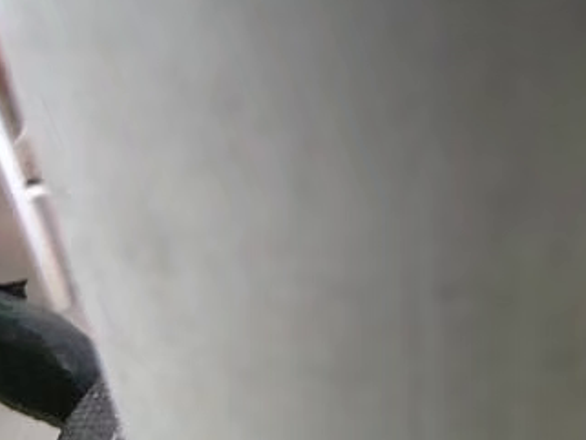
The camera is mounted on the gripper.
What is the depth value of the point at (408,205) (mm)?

45 mm

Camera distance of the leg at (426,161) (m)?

0.044 m

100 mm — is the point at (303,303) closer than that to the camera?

yes

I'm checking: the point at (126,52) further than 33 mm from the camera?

yes

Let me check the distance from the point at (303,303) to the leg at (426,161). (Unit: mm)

13 mm

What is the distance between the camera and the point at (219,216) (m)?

0.048 m

